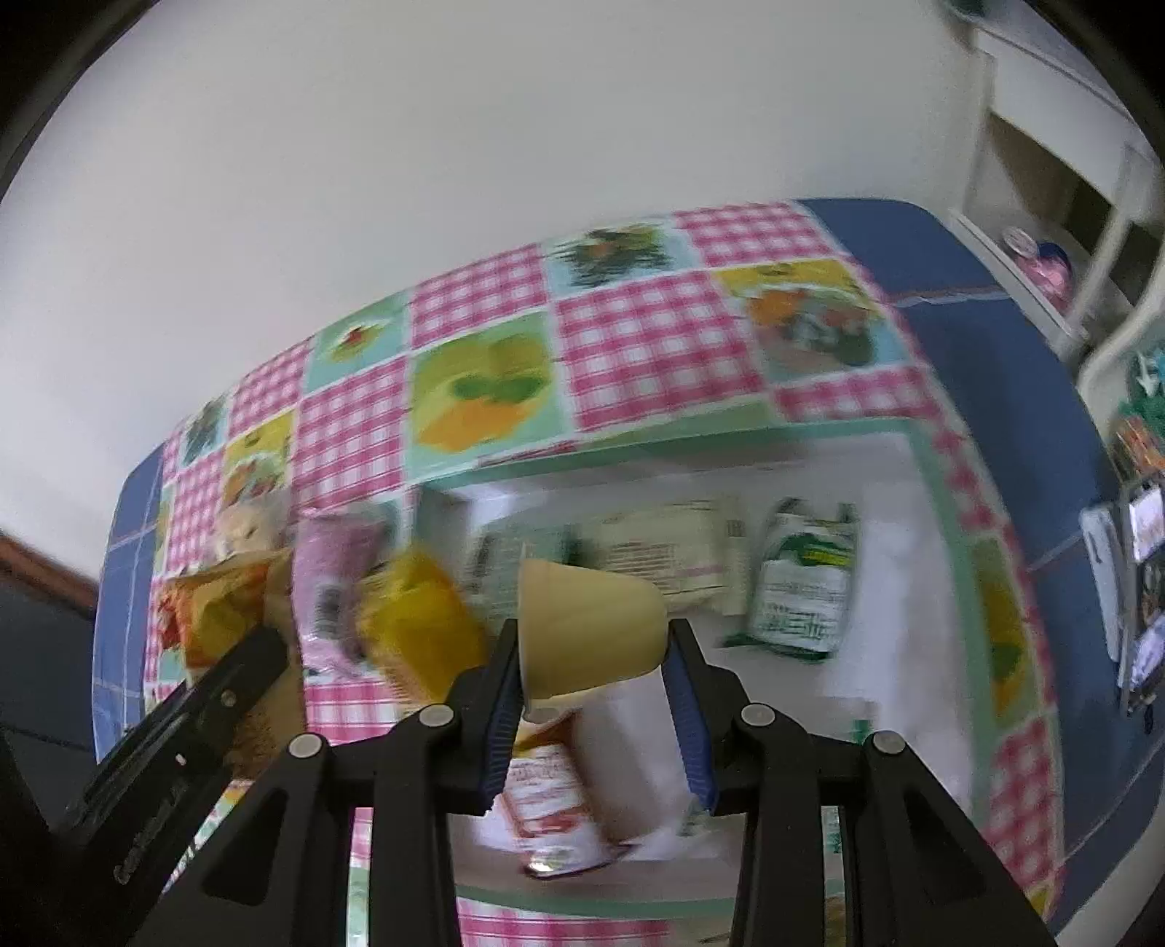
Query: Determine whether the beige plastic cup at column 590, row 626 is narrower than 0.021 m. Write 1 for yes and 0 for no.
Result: 0
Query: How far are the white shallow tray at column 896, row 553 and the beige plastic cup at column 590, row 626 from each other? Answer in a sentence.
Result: Taking depth into account, the white shallow tray at column 896, row 553 and the beige plastic cup at column 590, row 626 are 0.187 m apart.
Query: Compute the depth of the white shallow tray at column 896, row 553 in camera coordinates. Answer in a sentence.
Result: The white shallow tray at column 896, row 553 is at a depth of 0.198 m.
